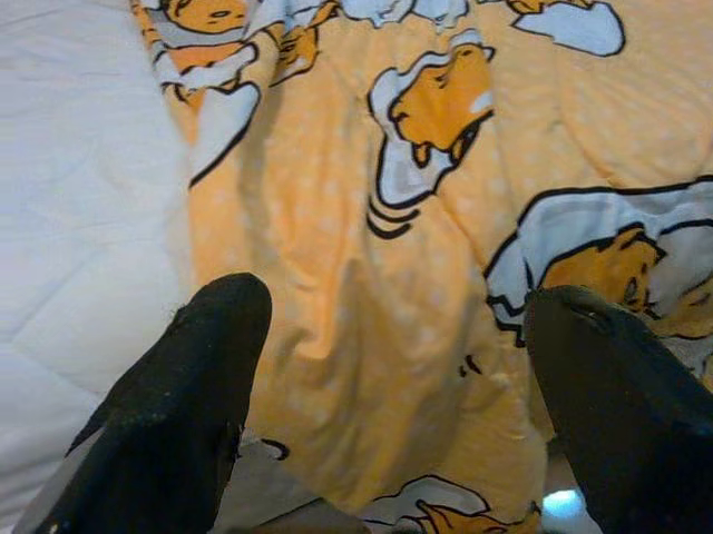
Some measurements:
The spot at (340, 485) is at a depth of 0.410 m.
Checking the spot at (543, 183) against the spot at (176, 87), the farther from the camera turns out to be the spot at (176, 87).
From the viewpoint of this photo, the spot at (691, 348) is 0.526 m away.
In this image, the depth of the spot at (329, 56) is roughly 0.474 m.
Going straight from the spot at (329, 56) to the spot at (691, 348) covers 0.520 m.
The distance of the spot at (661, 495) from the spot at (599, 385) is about 0.017 m.
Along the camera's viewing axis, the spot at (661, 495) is 0.062 m out.
